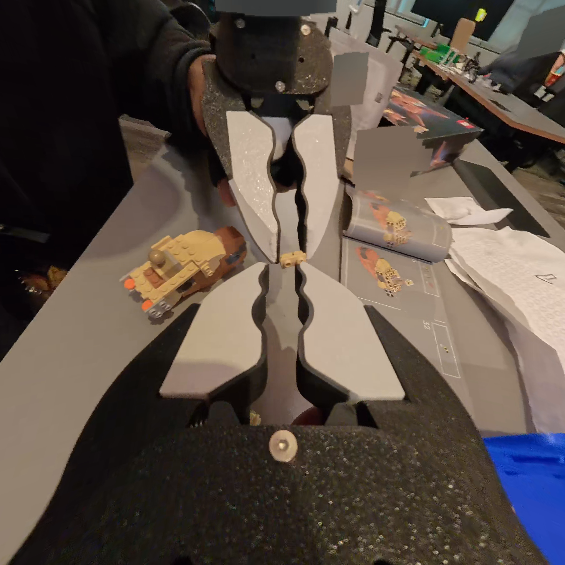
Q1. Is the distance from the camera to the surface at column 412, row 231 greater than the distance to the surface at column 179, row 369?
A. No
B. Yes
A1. B.

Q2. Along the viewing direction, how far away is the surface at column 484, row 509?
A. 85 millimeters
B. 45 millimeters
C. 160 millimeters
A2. B.

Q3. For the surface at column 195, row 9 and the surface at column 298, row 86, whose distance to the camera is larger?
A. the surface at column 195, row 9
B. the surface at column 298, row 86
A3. A.

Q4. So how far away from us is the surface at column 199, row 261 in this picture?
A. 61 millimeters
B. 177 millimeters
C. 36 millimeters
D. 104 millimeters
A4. B.

